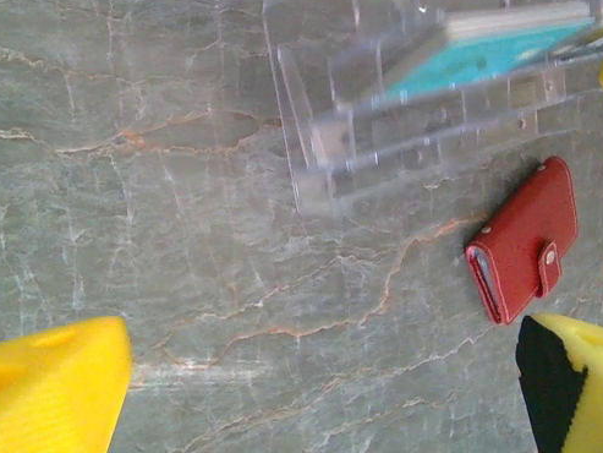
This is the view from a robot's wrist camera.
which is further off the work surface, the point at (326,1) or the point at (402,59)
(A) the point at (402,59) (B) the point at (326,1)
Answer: A
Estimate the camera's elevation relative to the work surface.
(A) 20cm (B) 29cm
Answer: A
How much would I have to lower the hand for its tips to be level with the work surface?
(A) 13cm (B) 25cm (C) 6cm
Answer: A
